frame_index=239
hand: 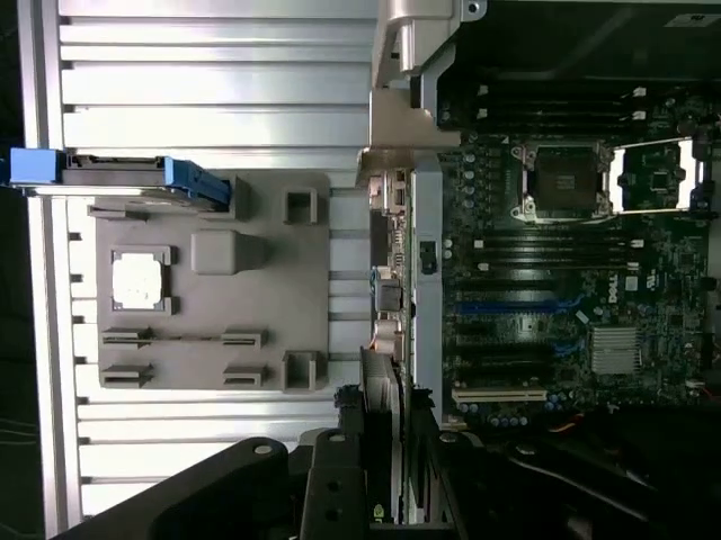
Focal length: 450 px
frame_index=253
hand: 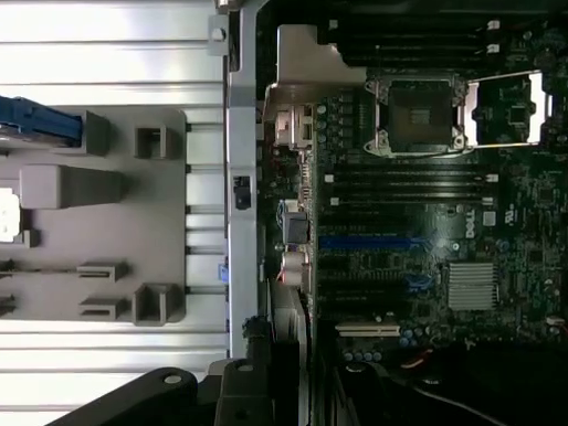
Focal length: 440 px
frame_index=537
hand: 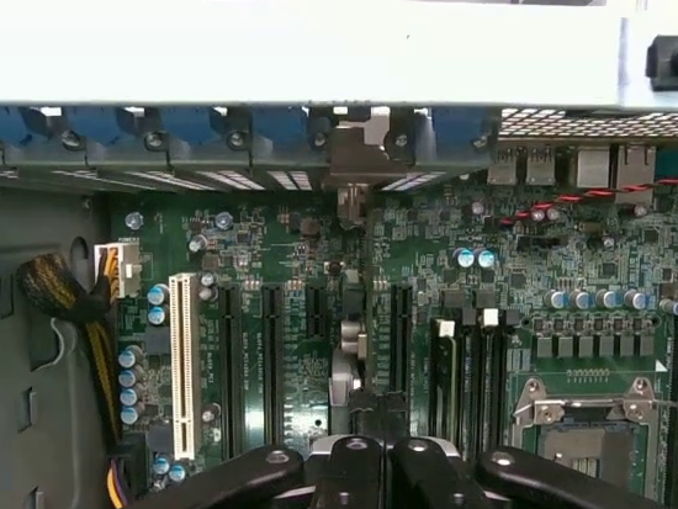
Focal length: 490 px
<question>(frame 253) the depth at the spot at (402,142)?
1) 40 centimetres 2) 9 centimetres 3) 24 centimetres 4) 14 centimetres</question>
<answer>1) 40 centimetres</answer>
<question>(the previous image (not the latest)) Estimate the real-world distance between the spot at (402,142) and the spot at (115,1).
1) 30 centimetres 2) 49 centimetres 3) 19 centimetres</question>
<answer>1) 30 centimetres</answer>
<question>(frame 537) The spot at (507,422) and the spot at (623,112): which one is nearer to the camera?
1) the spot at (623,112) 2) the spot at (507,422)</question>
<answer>1) the spot at (623,112)</answer>
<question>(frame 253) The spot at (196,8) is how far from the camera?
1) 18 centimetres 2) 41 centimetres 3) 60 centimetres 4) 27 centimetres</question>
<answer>2) 41 centimetres</answer>
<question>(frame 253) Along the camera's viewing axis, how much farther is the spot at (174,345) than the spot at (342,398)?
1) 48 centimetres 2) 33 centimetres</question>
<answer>2) 33 centimetres</answer>
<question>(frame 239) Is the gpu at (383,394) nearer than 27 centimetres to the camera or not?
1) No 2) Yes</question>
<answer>2) Yes</answer>
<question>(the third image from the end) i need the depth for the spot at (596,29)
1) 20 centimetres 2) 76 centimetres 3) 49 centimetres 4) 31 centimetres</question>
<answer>4) 31 centimetres</answer>
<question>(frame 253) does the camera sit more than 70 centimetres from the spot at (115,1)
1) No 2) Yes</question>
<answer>1) No</answer>
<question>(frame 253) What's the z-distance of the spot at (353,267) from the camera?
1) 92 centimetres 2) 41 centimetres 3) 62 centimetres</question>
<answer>2) 41 centimetres</answer>
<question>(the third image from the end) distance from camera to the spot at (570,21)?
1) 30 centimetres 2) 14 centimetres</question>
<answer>1) 30 centimetres</answer>
